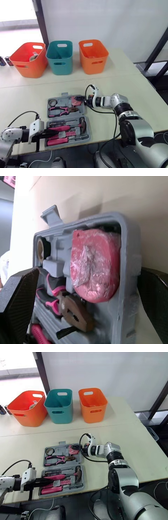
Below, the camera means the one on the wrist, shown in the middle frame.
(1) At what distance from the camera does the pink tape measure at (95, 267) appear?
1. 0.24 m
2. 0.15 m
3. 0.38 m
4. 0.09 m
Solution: 4.
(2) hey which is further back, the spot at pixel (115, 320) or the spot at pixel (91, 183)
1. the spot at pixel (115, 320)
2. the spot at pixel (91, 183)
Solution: 2.
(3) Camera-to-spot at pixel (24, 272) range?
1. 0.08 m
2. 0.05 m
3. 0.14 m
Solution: 1.
